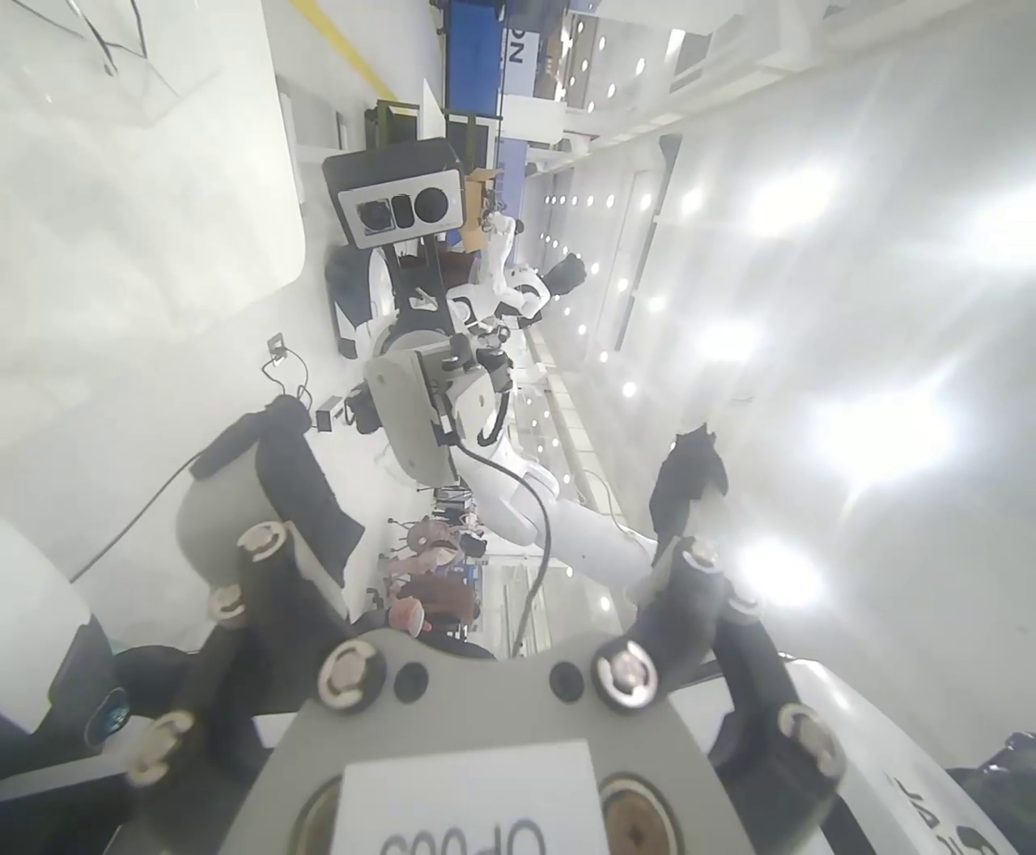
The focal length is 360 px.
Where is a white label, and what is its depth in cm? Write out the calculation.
Location: (530, 800)
Opposite edges: (341, 797), (598, 797)
Size in the image = 598 − 341 = 257 px
Real size ≈ 3.3 cm
Depth = focal length × real size ÷ size in the image = 360 × 3.3 ÷ 257 = 4.6 cm
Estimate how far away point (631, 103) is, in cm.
541.9
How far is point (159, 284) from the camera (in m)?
0.240
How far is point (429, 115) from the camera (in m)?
1.537
